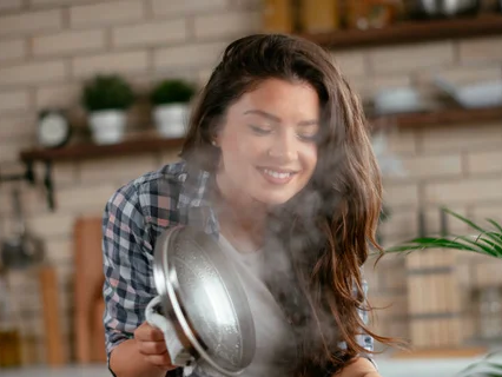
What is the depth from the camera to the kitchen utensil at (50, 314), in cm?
304.1
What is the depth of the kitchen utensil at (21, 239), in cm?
308.6
